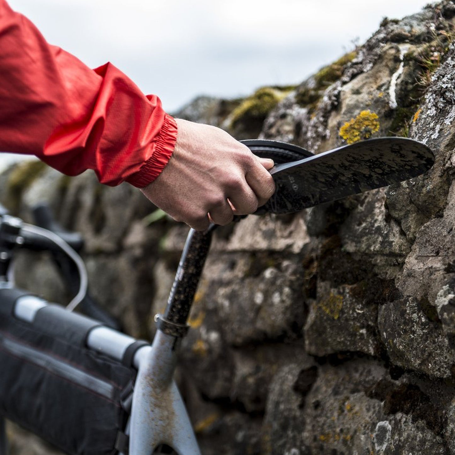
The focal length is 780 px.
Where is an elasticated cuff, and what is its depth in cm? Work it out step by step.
Position in the image: (157, 155)
Edges: (139, 187), (175, 122)
Apparent size = sqrt((175 - 139)**2 + (187 - 122)**2) = 74 px
Real size ~ 7.0 cm
Distance = focal length * real size / apparent size = 780 * 7.0 / 74 = 73.8 cm
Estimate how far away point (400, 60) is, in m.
0.851
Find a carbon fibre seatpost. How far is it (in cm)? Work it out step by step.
Position in the image: (186, 281)
Edges: (168, 333), (211, 223)
Apparent size = sqrt((211 - 168)**2 + (333 - 223)**2) = 118 px
Real size ~ 13.0 cm
Distance = focal length * real size / apparent size = 780 * 13.0 / 118 = 85.9 cm
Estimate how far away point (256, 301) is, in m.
1.005
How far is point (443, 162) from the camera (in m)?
0.754
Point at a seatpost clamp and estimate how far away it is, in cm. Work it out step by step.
Position in the image: (171, 327)
Edges: (155, 320), (187, 333)
Apparent size = sqrt((187 - 155)**2 + (333 - 320)**2) = 35 px
Real size ~ 3.8 cm
Distance = focal length * real size / apparent size = 780 * 3.8 / 35 = 84.7 cm
